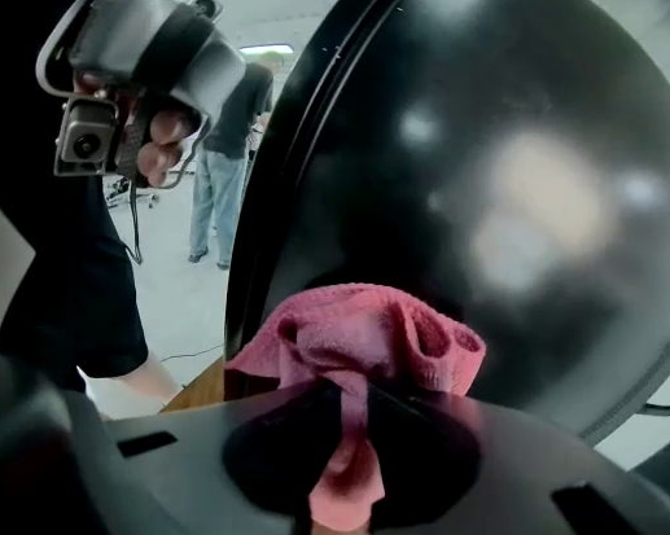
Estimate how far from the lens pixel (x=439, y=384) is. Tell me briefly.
The camera is separated from pixel (x=439, y=384) by 8.3 cm.
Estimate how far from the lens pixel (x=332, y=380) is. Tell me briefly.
The camera is separated from pixel (x=332, y=380) by 9.6 cm.
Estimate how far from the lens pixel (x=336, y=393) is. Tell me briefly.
The camera is separated from pixel (x=336, y=393) by 9.4 cm.
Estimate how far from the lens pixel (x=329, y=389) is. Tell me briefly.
The camera is separated from pixel (x=329, y=389) by 9.2 cm.
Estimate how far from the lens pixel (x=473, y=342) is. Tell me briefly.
The camera is separated from pixel (x=473, y=342) by 9.8 cm.
